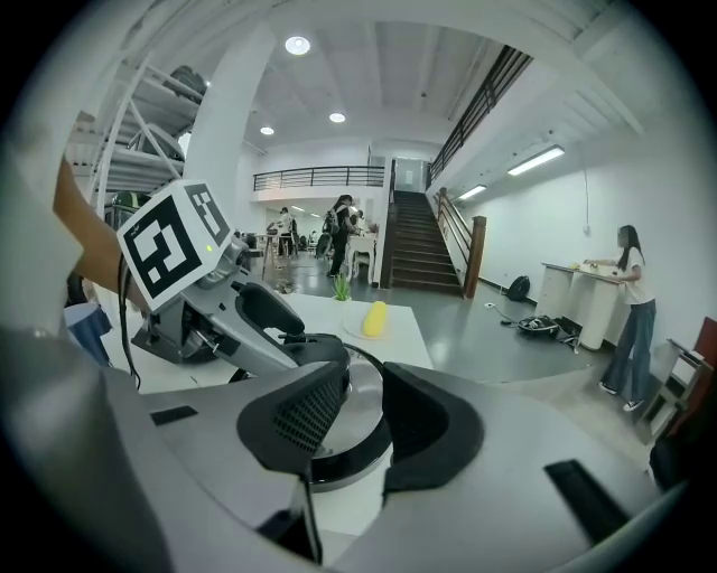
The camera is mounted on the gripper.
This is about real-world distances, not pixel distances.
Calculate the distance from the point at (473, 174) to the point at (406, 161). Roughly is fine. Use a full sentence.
Measured in 3D, the distance from the point at (473, 174) to the point at (406, 161) is 4.0 m.
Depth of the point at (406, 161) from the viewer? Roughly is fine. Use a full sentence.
Along the camera's viewing axis, the point at (406, 161) is 6.0 m out.
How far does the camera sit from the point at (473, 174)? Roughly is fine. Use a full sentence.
The range from the camera to the point at (473, 174) is 3.0 m.
